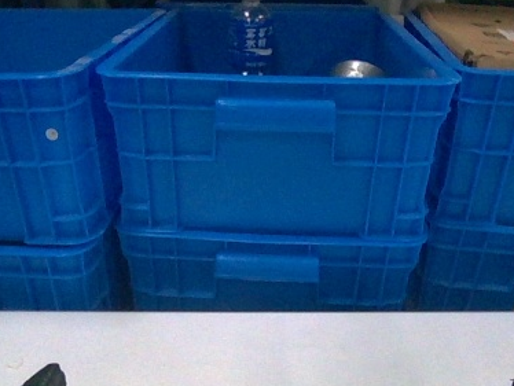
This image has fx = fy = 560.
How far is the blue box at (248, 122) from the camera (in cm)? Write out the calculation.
True span ≈ 28.7 cm
Endpoints: (114, 122), (440, 122)
Apparent span = 440 - 114 = 326 px
Distance from the camera = focal length · true span / apparent span = 560 · 28.7 / 326 = 49.3 cm
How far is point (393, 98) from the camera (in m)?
0.469
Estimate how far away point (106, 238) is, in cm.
55.6
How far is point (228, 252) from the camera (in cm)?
55.3
